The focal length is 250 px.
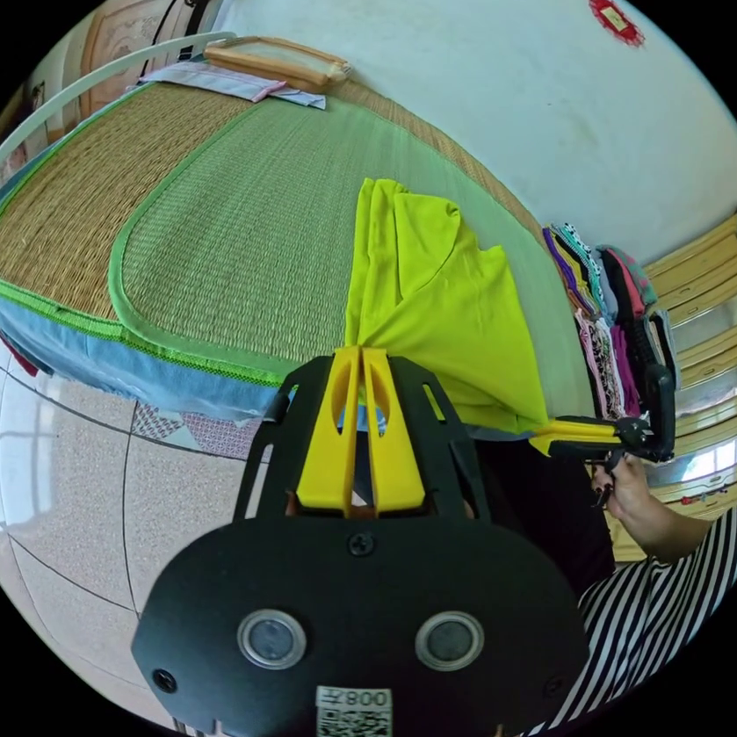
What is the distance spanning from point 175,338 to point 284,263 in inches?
5.63

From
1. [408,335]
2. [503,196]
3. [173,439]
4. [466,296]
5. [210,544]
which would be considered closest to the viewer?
[210,544]

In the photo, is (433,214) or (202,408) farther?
(433,214)

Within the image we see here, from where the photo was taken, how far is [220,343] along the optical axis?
7.82 inches

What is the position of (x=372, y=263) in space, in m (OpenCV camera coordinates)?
(0.005, -0.136, 0.300)

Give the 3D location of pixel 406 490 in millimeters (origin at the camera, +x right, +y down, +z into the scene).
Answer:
(11, 35, 65)

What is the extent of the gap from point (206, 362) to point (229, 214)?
0.185m

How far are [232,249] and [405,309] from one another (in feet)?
0.705

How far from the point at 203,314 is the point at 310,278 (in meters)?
0.125

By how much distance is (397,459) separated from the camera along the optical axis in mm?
74

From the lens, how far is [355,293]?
11.28 inches

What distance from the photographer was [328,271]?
28.2 centimetres

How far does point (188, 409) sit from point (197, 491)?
0.566 metres

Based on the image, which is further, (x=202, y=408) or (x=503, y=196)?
(x=503, y=196)

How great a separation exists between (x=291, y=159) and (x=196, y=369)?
370mm

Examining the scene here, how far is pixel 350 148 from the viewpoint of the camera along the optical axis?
1.296 feet

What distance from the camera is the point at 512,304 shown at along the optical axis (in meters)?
0.420

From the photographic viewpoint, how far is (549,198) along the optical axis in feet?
2.940

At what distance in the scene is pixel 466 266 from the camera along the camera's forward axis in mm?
382

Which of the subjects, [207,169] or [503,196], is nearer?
[207,169]

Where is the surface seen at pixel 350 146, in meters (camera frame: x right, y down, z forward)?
(-0.036, -0.481, 0.400)

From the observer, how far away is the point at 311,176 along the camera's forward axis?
318 mm

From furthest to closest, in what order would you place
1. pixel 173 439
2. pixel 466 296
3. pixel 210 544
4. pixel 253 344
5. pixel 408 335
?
pixel 173 439
pixel 466 296
pixel 408 335
pixel 253 344
pixel 210 544
